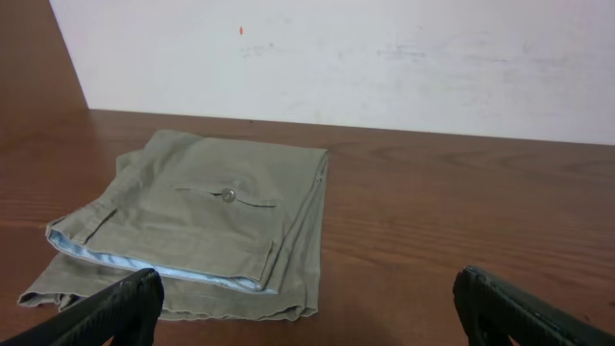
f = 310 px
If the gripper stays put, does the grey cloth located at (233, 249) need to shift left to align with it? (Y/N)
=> N
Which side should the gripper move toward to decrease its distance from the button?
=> left
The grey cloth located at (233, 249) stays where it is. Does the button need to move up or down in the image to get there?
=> down
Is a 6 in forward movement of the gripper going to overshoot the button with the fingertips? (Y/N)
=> N
